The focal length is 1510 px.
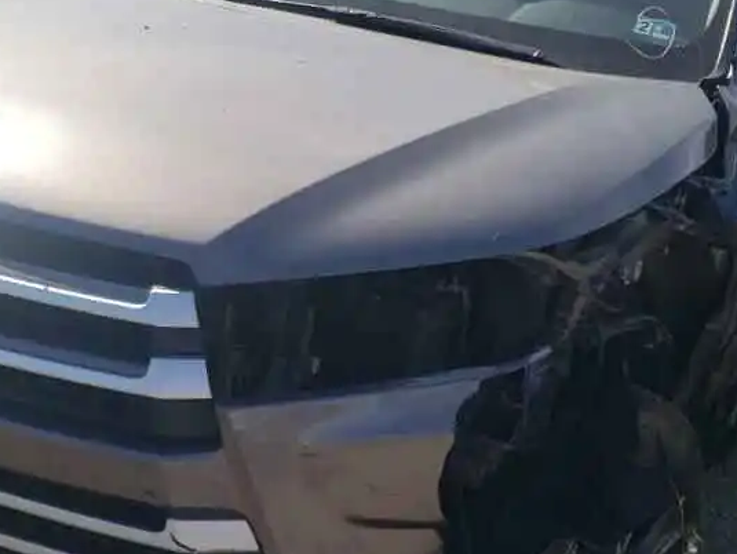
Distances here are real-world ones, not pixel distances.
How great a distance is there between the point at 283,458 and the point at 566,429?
25.4 inches

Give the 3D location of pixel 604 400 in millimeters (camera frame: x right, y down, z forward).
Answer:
(426, 223, 2725)

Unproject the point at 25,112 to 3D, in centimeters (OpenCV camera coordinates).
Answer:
(-58, -28, 257)

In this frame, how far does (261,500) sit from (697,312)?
1.33 meters

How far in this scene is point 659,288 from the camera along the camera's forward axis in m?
3.02

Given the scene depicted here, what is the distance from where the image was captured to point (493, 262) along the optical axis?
247 centimetres

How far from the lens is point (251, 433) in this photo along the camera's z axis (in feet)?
7.13

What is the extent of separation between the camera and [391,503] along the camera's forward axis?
7.54ft

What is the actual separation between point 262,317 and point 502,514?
59cm

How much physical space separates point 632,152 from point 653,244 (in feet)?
0.63

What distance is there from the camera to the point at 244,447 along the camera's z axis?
217 cm

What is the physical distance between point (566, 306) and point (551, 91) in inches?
22.8

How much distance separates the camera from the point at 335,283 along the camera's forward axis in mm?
2312

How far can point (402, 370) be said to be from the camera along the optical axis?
2.35m

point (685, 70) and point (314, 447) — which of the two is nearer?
point (314, 447)

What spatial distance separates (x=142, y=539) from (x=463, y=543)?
0.53 metres

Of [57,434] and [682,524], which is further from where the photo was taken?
[682,524]

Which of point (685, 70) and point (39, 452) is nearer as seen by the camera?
point (39, 452)

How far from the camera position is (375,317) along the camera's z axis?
2.36 metres

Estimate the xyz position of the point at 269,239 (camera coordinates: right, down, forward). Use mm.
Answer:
(-148, -57, 2263)

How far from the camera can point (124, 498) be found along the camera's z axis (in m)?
2.18
